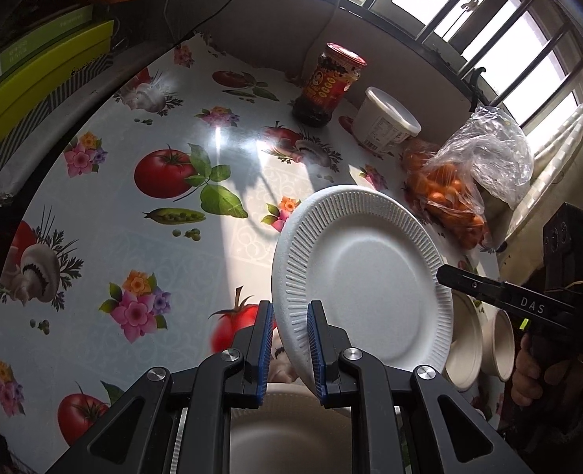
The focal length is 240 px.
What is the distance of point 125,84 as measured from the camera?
0.21 meters

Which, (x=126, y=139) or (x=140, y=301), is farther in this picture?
(x=126, y=139)

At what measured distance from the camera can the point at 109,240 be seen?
16.6 cm

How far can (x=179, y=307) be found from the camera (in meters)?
0.17

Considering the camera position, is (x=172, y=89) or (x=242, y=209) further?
(x=172, y=89)

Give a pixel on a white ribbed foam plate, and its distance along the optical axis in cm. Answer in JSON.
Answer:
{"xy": [364, 282], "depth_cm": 16.5}

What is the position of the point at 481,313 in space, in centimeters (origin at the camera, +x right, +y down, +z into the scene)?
(36.1, 14.0, 33.5)

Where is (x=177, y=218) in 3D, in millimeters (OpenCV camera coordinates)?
(-104, -18, 202)

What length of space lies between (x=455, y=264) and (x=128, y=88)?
1.890 feet

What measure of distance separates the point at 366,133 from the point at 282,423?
1.379 ft

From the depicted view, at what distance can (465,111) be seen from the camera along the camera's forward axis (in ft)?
1.44

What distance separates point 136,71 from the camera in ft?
1.01

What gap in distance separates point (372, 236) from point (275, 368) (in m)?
0.13

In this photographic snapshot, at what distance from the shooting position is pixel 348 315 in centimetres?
14.9

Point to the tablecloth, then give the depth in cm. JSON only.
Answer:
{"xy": [132, 227], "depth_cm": 18.0}

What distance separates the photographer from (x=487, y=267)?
0.40 meters

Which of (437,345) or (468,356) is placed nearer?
(437,345)

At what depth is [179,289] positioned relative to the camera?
0.576 ft

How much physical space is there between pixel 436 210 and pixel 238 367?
16.70 inches
